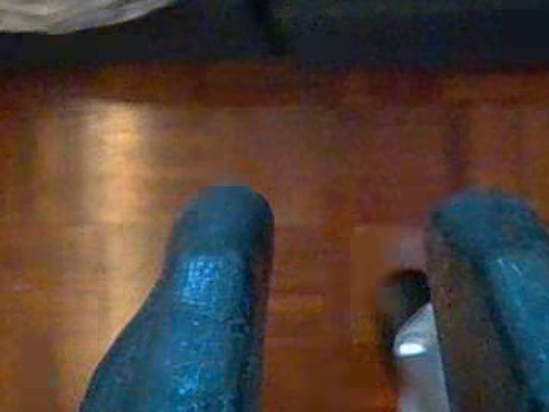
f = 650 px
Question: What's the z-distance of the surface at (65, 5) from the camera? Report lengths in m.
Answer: 0.376 metres

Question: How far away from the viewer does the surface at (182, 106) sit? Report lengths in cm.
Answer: 70.1 centimetres

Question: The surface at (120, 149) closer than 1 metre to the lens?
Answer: yes

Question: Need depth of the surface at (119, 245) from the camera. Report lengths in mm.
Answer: 717 millimetres

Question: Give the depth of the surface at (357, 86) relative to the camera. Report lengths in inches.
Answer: 26.5 inches

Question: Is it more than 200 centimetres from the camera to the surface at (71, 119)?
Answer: no

